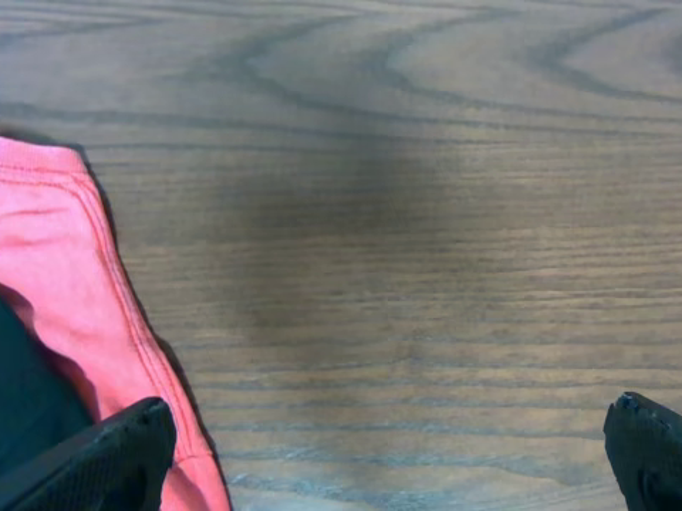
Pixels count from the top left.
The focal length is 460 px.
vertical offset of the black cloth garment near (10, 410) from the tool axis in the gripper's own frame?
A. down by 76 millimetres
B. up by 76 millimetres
A
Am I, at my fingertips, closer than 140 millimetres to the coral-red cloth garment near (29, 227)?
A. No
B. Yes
A
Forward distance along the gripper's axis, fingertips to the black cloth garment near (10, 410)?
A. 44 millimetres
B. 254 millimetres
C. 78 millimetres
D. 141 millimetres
C
